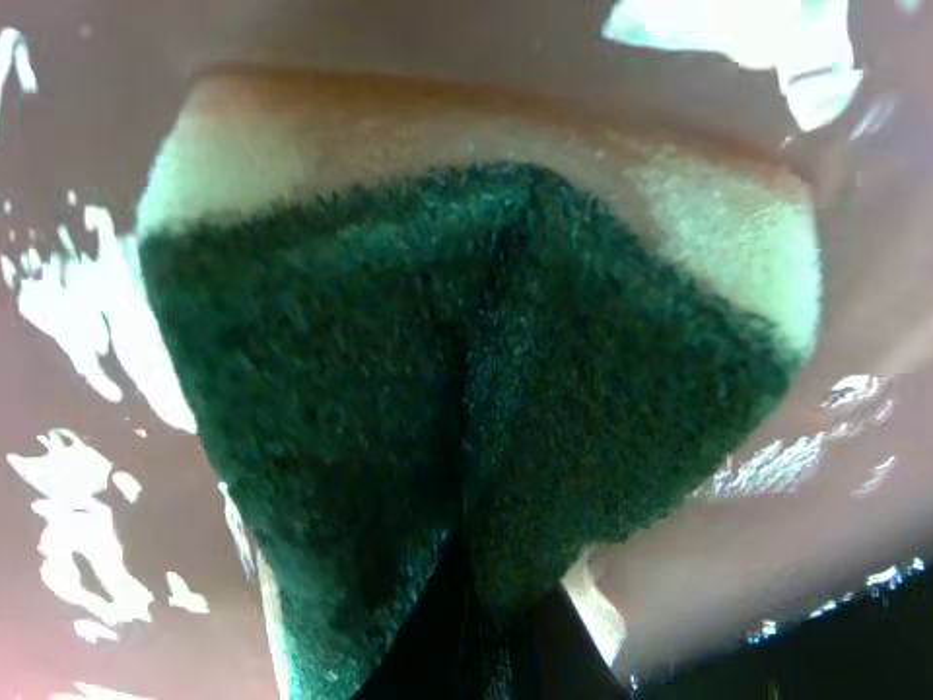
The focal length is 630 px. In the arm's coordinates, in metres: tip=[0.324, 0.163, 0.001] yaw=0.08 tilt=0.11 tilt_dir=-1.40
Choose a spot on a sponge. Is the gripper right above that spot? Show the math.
Sponge: at (535, 245)
Where the gripper would land: (487, 549)
Offset right in the picture ≈ 0.005 m
Offset up in the picture ≈ 0.052 m
Picture right, in the arm's axes = (cos(yaw), sin(yaw)) = (cos(0.08), sin(0.08)) = (0.997, 0.080)
Picture up, in the arm's axes = (-sin(yaw), cos(yaw)) = (-0.080, 0.997)
Move = offset right × picture right + offset up × picture up = 0.005 × (0.997, 0.080) + 0.052 × (-0.080, 0.997) = (0.001, 0.052) m
Target = tip + move = (0.324, 0.163) + (0.001, 0.052) = (0.325, 0.215) m
Length of the move = √(0.001² + 0.052²) = 0.052 m
Lined up (within 0.02 m)? 0.052 ≥ 0.02, so no
